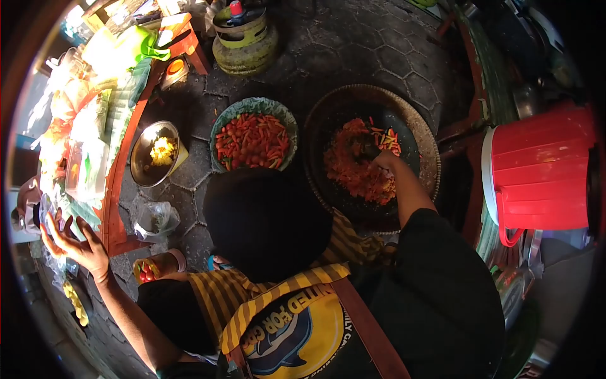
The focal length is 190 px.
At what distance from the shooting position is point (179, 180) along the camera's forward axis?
25.30 inches

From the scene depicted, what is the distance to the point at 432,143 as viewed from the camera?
0.69 metres

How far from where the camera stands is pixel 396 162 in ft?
1.55

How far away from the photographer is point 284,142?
646 mm

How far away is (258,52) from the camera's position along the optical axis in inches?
20.11

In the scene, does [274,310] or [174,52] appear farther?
[174,52]

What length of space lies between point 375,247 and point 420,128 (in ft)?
2.01

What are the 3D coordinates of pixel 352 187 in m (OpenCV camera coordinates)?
(0.154, -0.014, 0.628)

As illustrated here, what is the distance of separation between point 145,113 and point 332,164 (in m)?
0.89

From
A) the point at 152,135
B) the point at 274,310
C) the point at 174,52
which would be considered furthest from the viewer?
the point at 152,135

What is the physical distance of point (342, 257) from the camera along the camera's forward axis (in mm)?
315

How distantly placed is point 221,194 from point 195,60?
0.67 meters

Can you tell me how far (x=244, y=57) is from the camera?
19.97 inches

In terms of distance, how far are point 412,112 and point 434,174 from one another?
0.28 meters

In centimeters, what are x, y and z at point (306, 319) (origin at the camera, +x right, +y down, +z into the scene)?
(0.0, 16.1, 20.6)

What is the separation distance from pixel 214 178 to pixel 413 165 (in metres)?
0.65

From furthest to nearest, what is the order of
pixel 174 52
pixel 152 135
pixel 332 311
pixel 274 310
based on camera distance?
pixel 152 135 > pixel 174 52 > pixel 274 310 > pixel 332 311

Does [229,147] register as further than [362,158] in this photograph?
No

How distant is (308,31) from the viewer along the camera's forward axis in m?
0.69

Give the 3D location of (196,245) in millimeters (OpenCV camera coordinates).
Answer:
(-416, 206, 632)

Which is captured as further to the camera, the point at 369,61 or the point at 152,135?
the point at 369,61

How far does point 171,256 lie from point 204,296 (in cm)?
40.4

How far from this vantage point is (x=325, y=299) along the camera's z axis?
0.699 ft
